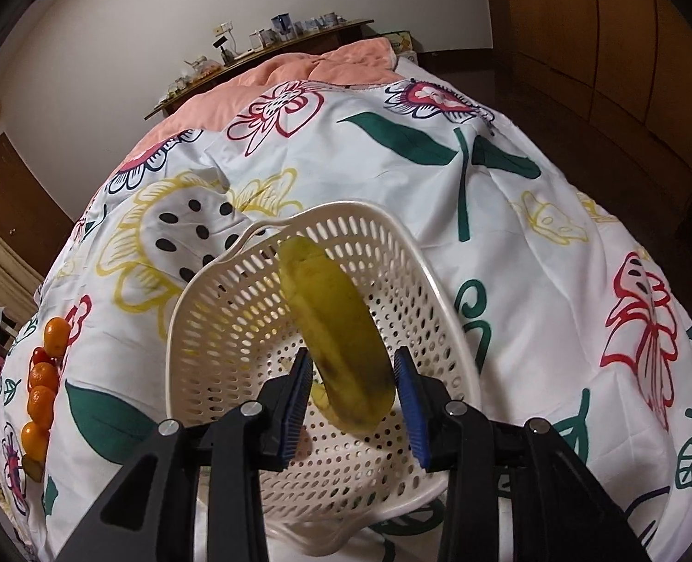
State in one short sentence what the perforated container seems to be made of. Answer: It seems to be made of plastic.
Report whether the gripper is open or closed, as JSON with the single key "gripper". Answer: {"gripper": "open"}
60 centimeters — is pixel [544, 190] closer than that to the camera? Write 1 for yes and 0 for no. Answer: 1
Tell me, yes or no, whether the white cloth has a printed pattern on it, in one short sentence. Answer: Yes, the white cloth has a printed pattern of flowers and leaves.
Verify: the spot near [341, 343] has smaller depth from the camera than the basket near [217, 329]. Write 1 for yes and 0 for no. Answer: 1
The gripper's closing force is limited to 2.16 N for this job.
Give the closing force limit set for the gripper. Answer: 2.16 N
